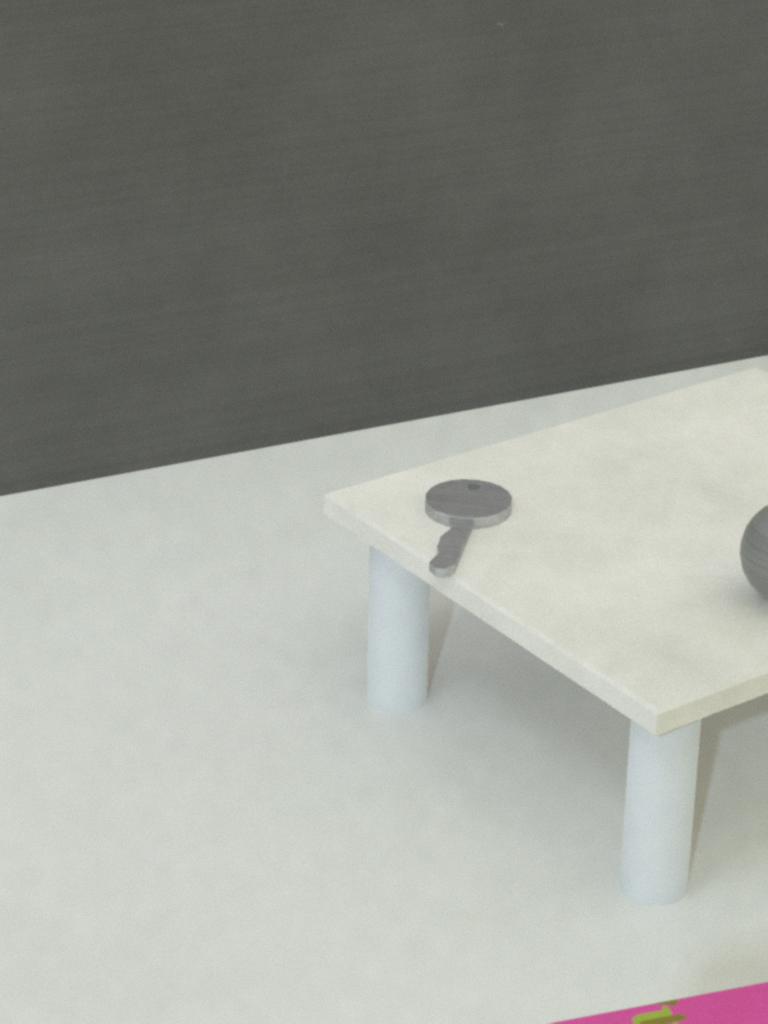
> how far away is the key at pixel 463,516 from the point at 653,748
Give it in millimeters. A rough figure will do.
101 millimetres
> camera to the key at pixel 463,516 distance pls
Give it in millimeters. A rough figure will do.
739 millimetres
> How long would a straight line from the point at 505,986 to the point at 299,49 be? Give it in millimeters. A rough figure will do.
362 millimetres
